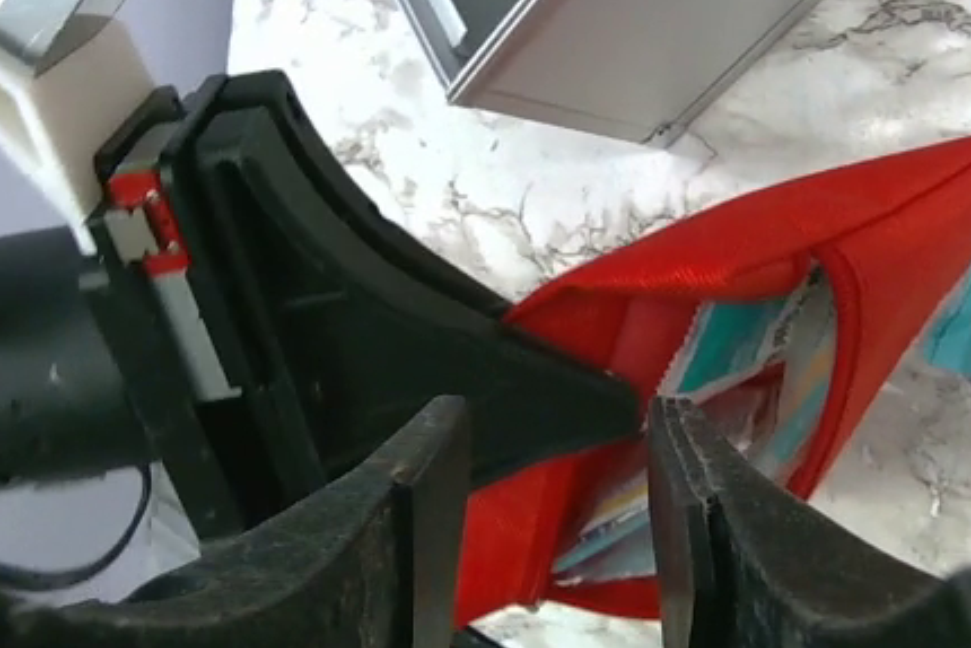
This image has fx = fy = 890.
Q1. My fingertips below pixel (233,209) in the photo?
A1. yes

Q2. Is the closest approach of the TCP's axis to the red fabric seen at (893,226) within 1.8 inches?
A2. no

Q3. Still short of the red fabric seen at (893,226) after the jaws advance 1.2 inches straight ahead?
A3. yes

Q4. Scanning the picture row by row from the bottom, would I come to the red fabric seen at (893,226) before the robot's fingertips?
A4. no

